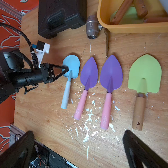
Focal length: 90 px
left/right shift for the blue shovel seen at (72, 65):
left: 3.1 centimetres
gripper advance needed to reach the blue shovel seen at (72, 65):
31.8 centimetres
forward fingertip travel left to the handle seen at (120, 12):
26.5 centimetres
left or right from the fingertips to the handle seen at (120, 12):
right
